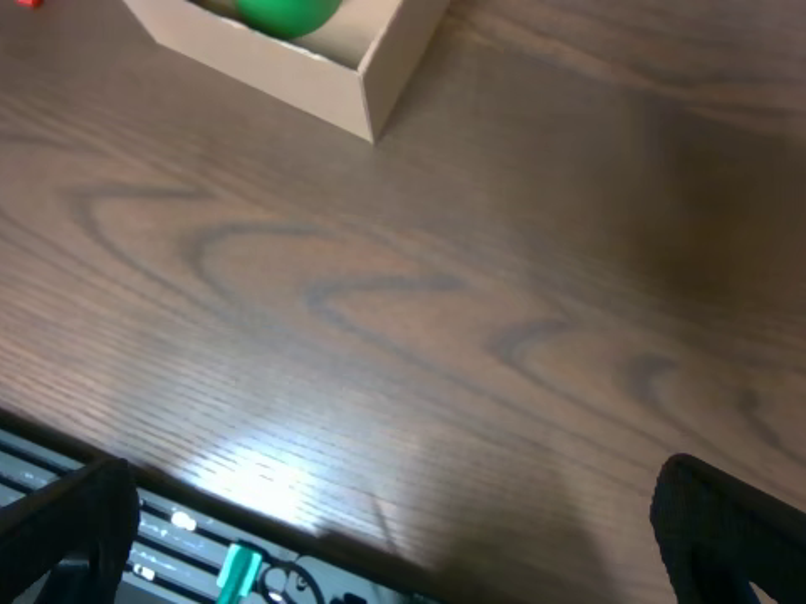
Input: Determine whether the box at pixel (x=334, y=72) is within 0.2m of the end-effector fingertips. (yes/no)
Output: no
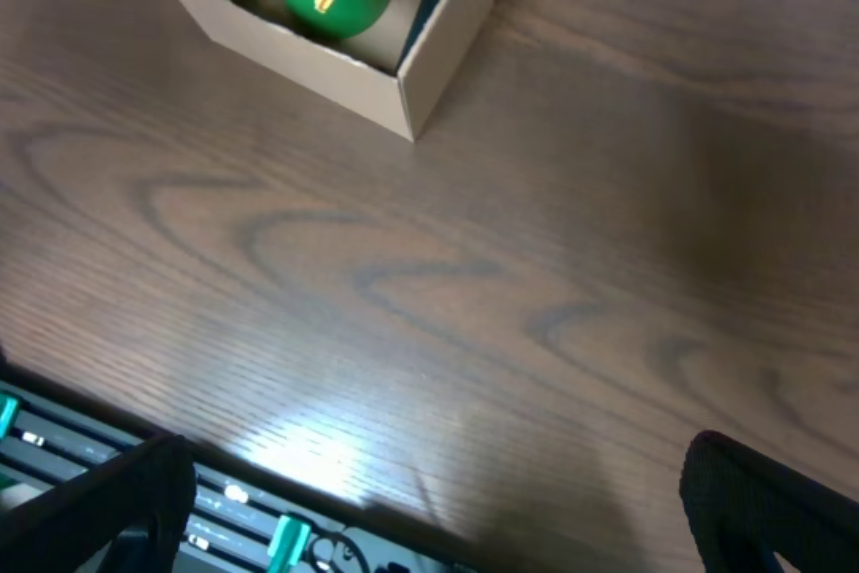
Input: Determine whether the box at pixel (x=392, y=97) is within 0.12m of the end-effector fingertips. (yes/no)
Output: no
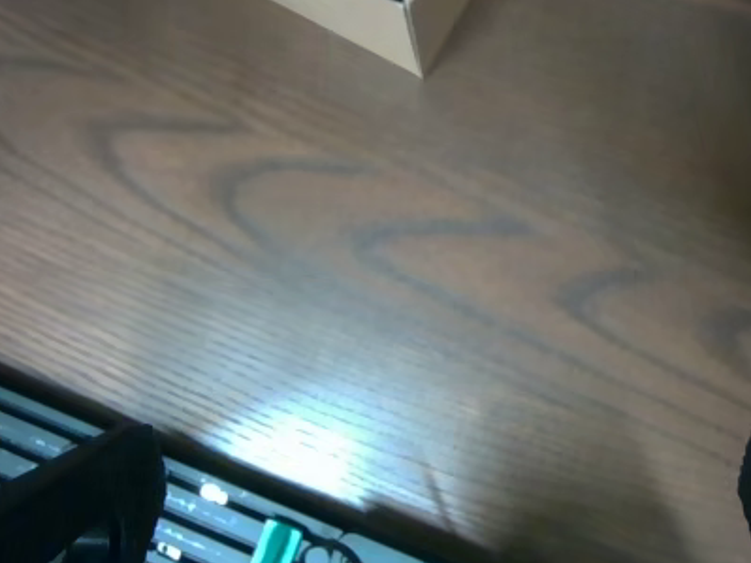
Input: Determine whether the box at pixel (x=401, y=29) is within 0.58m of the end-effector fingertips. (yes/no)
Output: yes
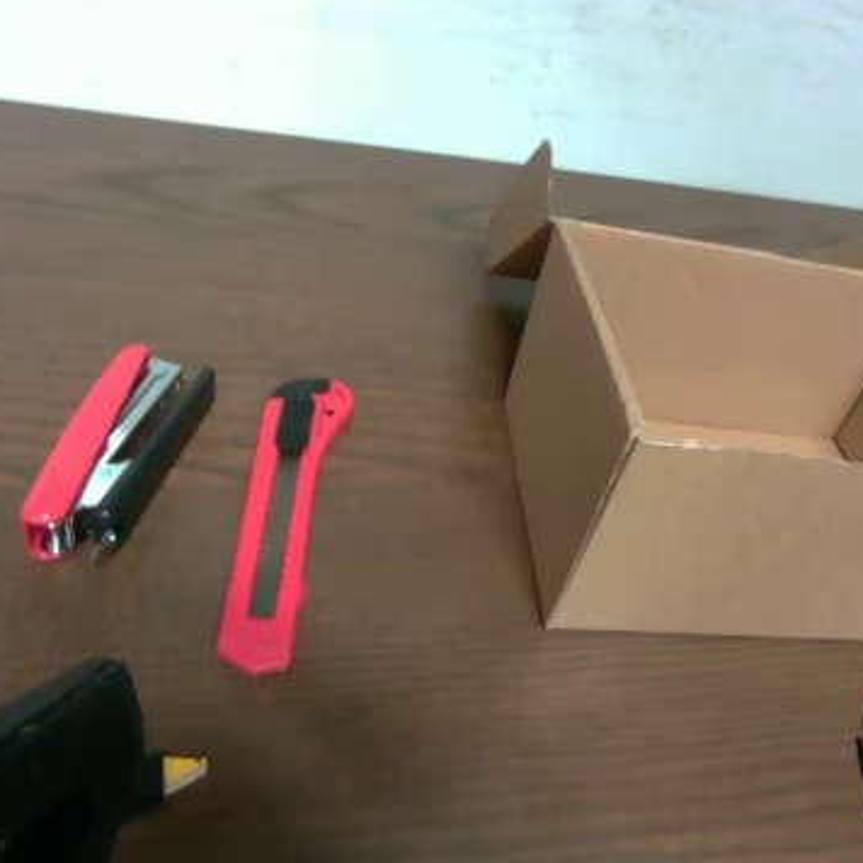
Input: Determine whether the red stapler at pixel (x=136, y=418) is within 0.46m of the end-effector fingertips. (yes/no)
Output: yes
